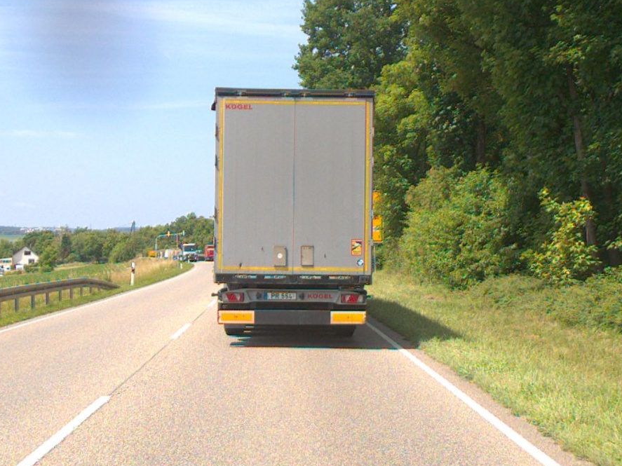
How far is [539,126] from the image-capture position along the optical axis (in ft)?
97.2

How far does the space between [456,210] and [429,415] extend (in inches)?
1042

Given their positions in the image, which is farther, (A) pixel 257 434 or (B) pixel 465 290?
(B) pixel 465 290

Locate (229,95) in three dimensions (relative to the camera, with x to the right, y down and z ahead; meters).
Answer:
(-1.26, -2.03, 17.53)

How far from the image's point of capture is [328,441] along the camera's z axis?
925cm

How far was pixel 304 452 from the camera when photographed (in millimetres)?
8726

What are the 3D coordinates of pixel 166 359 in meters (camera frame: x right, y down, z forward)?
(-2.04, 1.71, 15.91)

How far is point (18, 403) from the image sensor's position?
11615 mm

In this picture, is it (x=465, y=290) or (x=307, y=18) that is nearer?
(x=465, y=290)

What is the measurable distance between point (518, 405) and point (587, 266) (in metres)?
15.8

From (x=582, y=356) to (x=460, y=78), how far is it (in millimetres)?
24889

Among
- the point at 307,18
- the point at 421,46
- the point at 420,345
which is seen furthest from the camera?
the point at 307,18

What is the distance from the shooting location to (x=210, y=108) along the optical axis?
1736 centimetres

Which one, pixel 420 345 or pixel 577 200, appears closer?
pixel 420 345

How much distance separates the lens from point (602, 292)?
2287 cm

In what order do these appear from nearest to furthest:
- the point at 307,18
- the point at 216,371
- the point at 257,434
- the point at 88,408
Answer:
the point at 257,434 → the point at 88,408 → the point at 216,371 → the point at 307,18

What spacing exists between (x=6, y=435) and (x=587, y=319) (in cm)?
1557

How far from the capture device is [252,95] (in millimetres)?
17524

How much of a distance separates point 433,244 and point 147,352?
23.1m

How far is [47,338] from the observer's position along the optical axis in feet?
69.0

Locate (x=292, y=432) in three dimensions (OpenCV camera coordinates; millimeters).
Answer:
(-162, 1629, 9676)

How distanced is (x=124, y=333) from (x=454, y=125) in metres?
27.0

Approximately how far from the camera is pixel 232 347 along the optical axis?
17775mm
